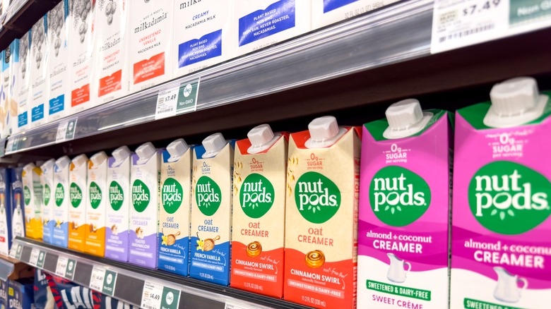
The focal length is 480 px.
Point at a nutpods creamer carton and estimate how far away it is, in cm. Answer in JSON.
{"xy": [258, 211], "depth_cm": 42.1}
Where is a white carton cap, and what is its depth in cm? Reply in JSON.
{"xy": [515, 103], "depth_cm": 28.5}
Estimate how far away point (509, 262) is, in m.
0.28
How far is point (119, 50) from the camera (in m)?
0.55
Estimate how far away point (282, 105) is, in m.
0.49
